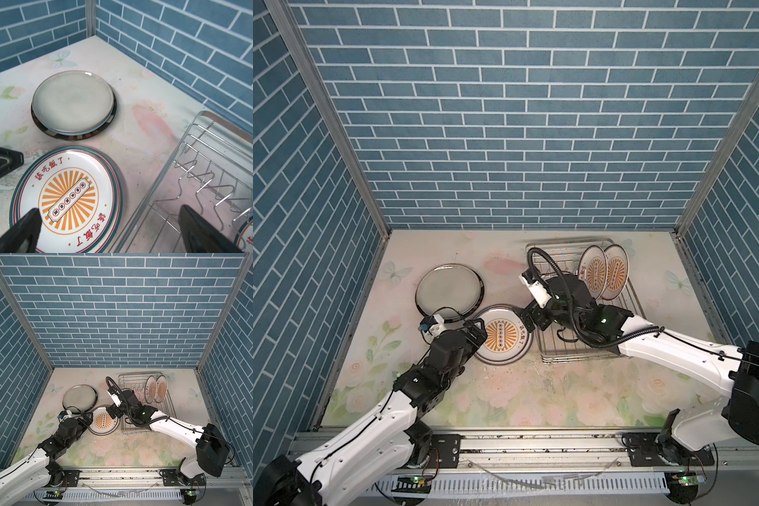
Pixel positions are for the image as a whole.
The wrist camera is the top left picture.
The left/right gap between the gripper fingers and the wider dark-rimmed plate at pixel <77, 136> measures 6.8 centimeters to the left.
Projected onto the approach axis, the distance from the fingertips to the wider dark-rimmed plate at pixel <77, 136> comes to 23.4 centimeters.
